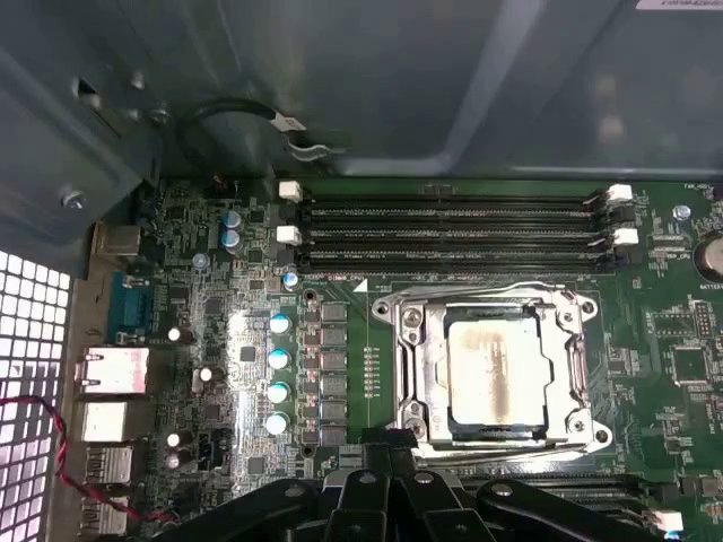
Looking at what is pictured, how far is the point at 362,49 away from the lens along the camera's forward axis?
0.137 metres

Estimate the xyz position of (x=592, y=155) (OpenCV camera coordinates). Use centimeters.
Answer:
(10.4, -5.5, 19.9)

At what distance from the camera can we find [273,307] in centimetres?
20.2

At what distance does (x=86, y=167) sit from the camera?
5.32 inches

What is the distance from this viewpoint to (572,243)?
21.0 cm

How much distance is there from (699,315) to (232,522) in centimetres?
22.1

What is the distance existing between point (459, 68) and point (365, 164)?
75 mm

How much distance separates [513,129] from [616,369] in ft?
0.385

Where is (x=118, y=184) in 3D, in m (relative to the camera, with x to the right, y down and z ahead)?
(-0.084, -0.032, 0.152)

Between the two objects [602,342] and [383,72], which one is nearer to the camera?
[383,72]

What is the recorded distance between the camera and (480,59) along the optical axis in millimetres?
141

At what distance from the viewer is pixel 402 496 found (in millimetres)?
109

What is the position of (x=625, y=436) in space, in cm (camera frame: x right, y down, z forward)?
(11.6, 7.1, 19.5)

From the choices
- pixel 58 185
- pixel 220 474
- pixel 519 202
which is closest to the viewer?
pixel 58 185

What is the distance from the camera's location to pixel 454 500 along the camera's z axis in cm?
10.1

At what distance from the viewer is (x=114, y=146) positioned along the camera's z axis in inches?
5.58

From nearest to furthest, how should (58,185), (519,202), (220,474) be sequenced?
(58,185), (220,474), (519,202)

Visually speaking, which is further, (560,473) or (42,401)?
(560,473)

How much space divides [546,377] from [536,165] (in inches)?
3.84

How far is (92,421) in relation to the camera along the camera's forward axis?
0.163 m

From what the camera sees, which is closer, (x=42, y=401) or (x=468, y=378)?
(x=42, y=401)

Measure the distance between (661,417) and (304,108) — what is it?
0.664 feet

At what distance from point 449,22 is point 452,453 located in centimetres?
16.1
